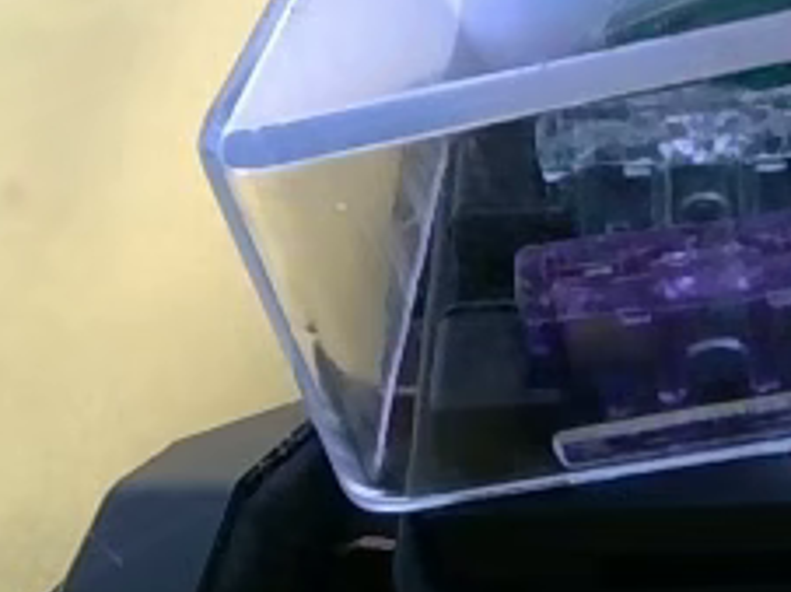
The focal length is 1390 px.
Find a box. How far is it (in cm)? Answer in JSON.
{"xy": [621, 166], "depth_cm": 8.0}
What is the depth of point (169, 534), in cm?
7.0
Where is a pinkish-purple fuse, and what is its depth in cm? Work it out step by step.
Position in the image: (715, 331)
Edges: (701, 227), (731, 439)
Size in pixels = √((731 − 701)² + (439 − 227)²) = 214 px
True size ≈ 1.2 cm
Distance = focal length × true size / size in pixels = 1390 × 1.2 / 214 = 7.8 cm
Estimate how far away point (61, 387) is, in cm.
12.1
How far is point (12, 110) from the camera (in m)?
0.155
